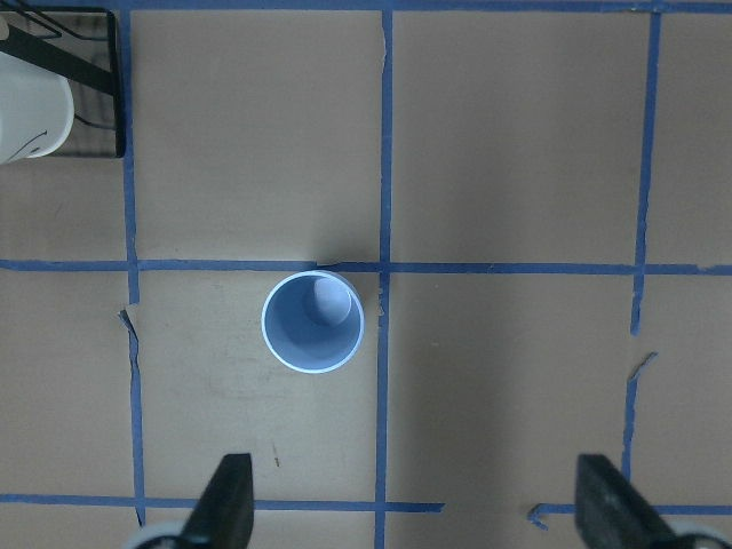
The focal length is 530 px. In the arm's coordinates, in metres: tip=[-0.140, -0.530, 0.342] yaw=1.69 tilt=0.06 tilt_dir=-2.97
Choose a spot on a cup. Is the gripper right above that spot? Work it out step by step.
Cup: pixel (313, 309)
Going straight down, the gripper lands at: (386, 317)
Gap right in the picture ≈ -0.069 m
Gap up in the picture ≈ 0.009 m
Picture right, in the arm's axes = (cos(yaw), sin(yaw)) = (cos(1.69), sin(1.69)) = (-0.119, 0.993)
Picture up, in the arm's axes = (-sin(yaw), cos(yaw)) = (-0.993, -0.119)
Move = gap right × picture right + gap up × picture up = -0.069 × (-0.119, 0.993) + 0.009 × (-0.993, -0.119) = (-0.001, -0.070) m
Goal = tip + move = (-0.140, -0.530) + (-0.001, -0.070) = (-0.141, -0.600) m
Distance to move = √((-0.001)² + (-0.070)²) = 0.070 m
Lined up (within 0.02 m)? 0.070 ≥ 0.02, so no
